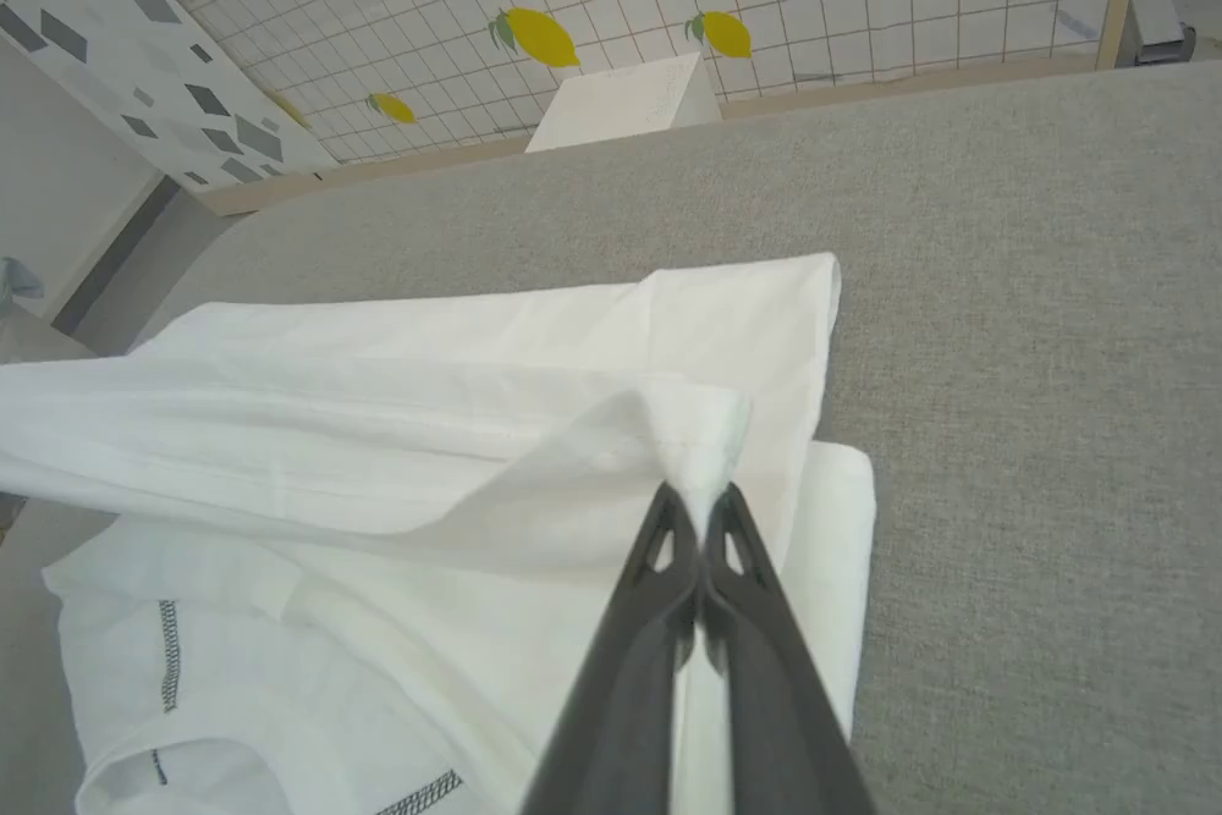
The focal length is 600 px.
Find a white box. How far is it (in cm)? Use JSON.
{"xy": [623, 102], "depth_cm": 78.7}
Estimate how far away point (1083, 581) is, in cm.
14.9
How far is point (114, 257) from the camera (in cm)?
162.3
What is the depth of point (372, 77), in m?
0.964
